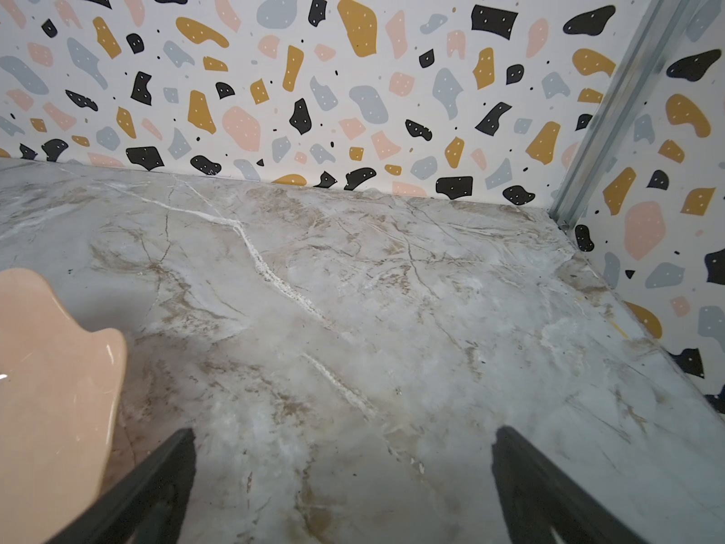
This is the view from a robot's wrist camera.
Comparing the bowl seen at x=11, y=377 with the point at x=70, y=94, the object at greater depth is the point at x=70, y=94.
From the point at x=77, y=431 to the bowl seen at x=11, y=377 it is 6.4 centimeters.
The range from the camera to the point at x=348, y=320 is 26.3 centimeters.
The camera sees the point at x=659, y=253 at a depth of 35.5 centimeters.
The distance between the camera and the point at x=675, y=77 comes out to 34.9 centimeters.
